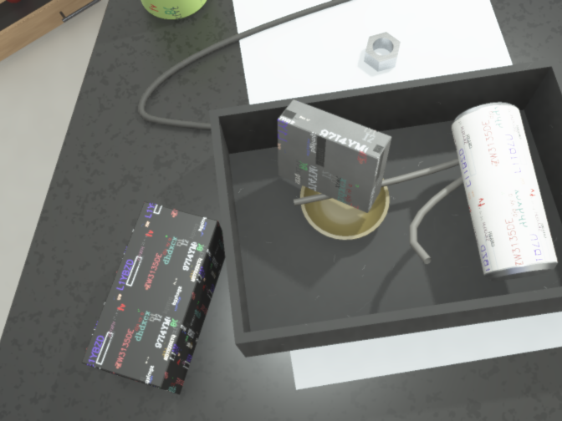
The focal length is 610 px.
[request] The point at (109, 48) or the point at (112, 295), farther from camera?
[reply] The point at (109, 48)
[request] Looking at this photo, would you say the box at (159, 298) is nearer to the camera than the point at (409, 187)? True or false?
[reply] True
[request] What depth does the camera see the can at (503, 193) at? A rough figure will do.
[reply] Around 459 millimetres
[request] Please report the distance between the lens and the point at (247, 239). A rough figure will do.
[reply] Around 551 millimetres
